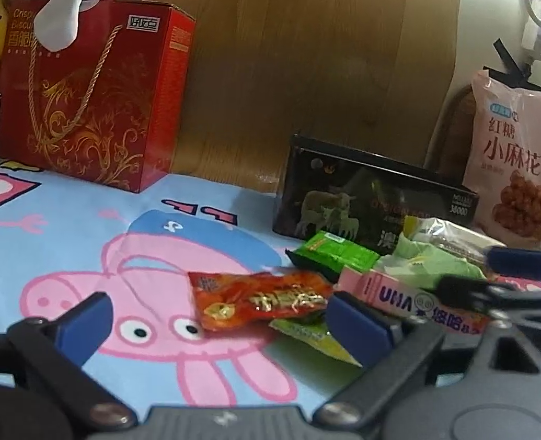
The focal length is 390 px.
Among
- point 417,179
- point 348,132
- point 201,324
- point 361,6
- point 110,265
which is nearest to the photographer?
point 201,324

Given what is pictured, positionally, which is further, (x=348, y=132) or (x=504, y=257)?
(x=348, y=132)

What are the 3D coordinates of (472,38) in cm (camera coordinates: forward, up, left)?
(48.5, 26.6, -31.4)

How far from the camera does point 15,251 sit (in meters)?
0.225

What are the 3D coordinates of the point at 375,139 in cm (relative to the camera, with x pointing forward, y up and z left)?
(52.2, 10.9, -14.7)

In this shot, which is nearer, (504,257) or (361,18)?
(504,257)

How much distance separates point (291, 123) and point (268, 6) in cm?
15.8

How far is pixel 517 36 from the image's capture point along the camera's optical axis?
484 mm

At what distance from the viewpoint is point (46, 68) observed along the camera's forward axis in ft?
1.140

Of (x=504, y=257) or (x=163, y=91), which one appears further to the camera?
(x=163, y=91)

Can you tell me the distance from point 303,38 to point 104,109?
0.866ft

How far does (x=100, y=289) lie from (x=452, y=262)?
25.6 cm

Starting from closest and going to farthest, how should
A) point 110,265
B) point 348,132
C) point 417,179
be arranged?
point 110,265
point 417,179
point 348,132

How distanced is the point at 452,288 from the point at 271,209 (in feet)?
0.814

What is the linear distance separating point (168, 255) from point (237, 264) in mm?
53

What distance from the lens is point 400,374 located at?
0.241 ft

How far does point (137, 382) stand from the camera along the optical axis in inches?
6.42

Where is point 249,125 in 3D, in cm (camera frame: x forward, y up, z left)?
(50.3, 12.4, 2.6)

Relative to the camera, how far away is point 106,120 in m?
0.366

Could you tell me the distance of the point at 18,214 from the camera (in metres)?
0.271

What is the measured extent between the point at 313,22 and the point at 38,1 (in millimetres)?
336

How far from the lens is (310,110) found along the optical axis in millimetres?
498

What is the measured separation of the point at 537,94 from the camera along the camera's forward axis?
0.467 meters
